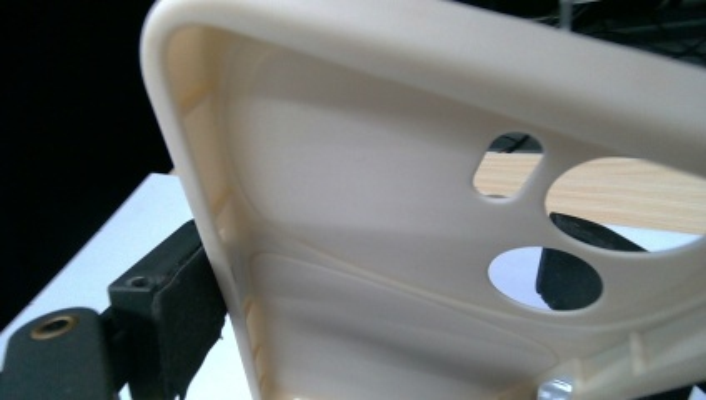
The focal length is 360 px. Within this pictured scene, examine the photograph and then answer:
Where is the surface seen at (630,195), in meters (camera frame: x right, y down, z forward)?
(0.232, -0.003, 0.300)

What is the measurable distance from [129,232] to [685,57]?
1.71 metres

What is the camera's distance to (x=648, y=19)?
1.32 metres

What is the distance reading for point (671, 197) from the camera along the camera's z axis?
288 millimetres

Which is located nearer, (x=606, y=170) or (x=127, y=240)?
(x=606, y=170)

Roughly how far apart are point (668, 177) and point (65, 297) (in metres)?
0.69

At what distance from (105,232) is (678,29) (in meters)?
1.84

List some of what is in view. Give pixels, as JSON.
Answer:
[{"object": "case", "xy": [400, 207]}]

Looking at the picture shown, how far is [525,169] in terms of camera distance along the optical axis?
34.9cm

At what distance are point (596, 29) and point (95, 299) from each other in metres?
1.73

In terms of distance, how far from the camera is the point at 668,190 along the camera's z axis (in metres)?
0.29

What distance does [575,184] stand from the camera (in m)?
0.33

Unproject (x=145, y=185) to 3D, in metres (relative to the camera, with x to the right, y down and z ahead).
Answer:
(-0.341, -0.023, 0.594)

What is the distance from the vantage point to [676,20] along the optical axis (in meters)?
1.29

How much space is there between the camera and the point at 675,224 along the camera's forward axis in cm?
27.5

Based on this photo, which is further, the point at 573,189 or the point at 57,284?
the point at 57,284

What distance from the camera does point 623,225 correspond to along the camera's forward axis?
0.29m
